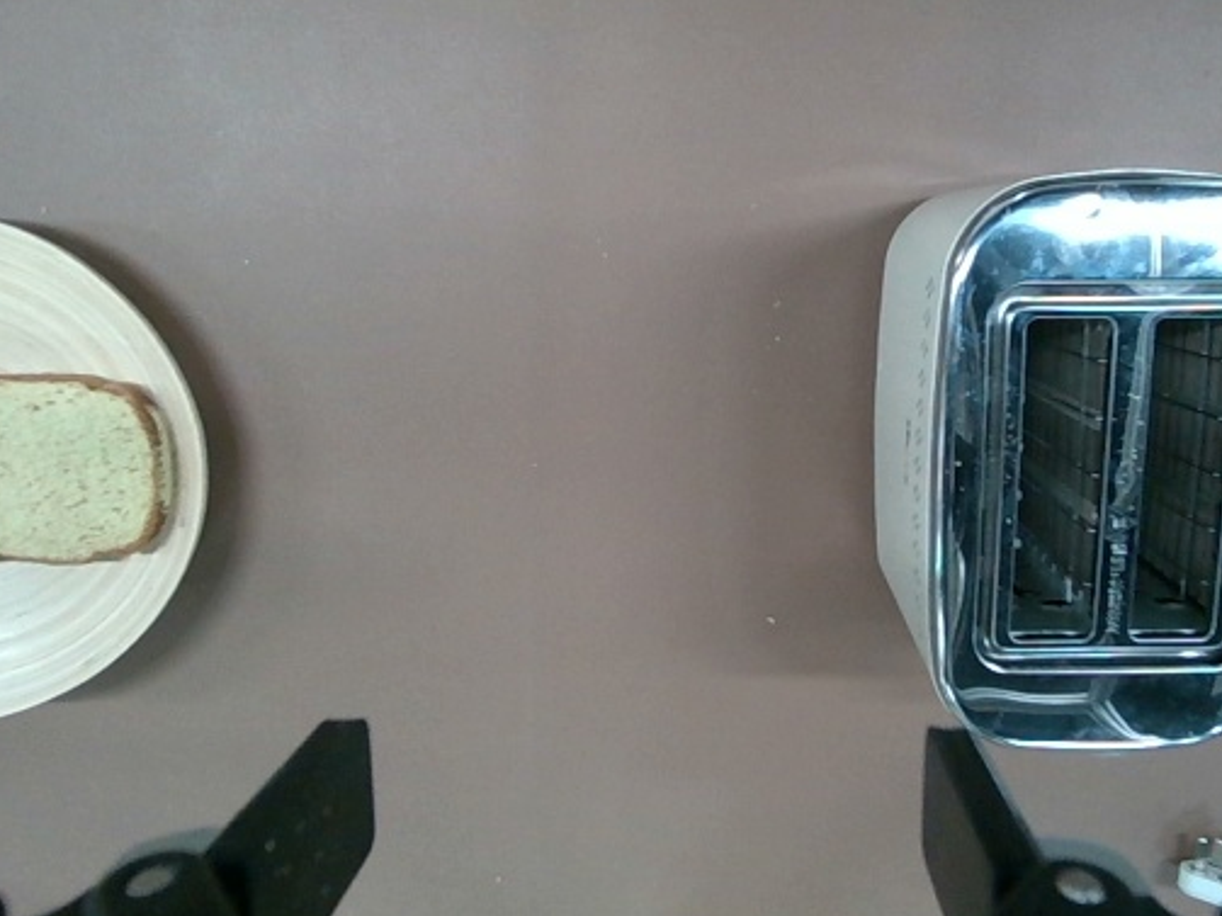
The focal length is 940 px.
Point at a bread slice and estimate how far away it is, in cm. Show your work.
Position in the image: (49, 462)
Edge pixels: (53, 375), (53, 562)
Apparent span = 562 - 375 = 187 px
Actual span: about 11.4 cm
Depth = focal length * actual span / apparent span = 940 * 11.4 / 187 = 57.3 cm
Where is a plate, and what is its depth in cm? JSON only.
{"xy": [23, 630], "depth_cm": 58.7}
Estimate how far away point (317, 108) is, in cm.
54.0
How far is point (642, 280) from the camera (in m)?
0.555
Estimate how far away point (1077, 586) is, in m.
0.419
